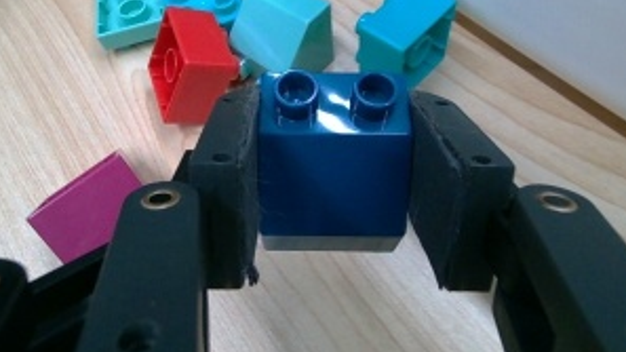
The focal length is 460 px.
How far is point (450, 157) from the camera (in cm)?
7.9
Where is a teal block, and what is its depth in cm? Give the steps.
Location: (281, 34)
Endpoints: (235, 26), (330, 19)
Apparent span = sqrt((330 - 235)^2 + (26 - 19)^2) = 95 px
Physical span ≈ 3.7 cm
Distance from the camera = focal length * physical span / apparent span = 460 * 3.7 / 95 = 17.9 cm
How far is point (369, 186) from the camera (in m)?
0.096
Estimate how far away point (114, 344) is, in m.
0.046
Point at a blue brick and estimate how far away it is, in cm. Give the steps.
Location: (334, 116)
Endpoints: (335, 74), (335, 249)
Apparent span = 249 - 74 = 175 px
Physical span ≈ 4.0 cm
Distance from the camera = focal length * physical span / apparent span = 460 * 4.0 / 175 = 10.5 cm
